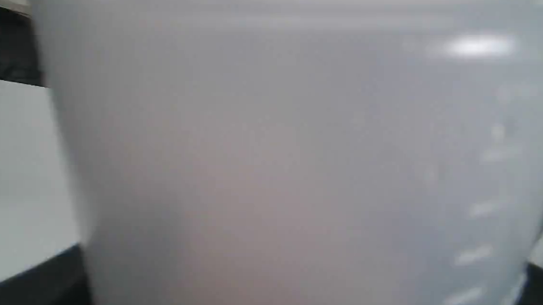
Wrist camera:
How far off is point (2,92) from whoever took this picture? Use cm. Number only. 74.9
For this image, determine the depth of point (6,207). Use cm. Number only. 51.8
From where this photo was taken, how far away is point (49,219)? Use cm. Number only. 52.8
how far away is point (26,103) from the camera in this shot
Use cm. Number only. 74.7
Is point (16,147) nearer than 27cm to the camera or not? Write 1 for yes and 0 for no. 0
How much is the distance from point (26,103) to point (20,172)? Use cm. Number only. 21.4
